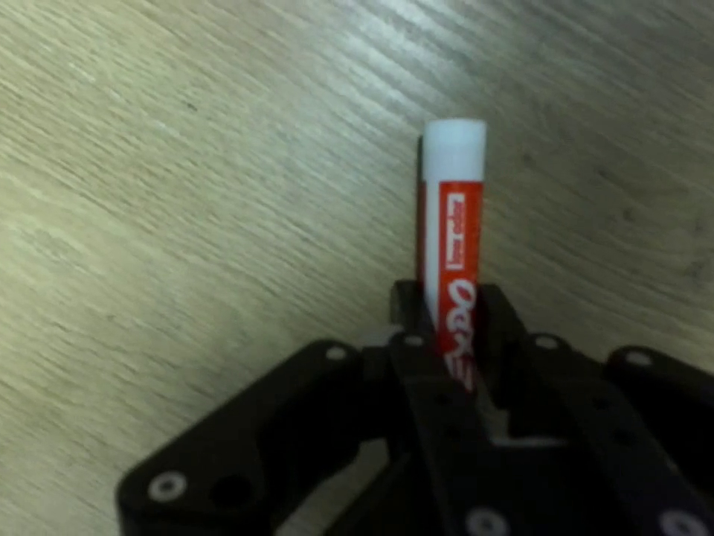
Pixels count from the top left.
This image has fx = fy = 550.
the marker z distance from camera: 15.7cm
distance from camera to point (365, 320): 18.1cm
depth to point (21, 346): 18.1cm
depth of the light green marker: light green marker not found
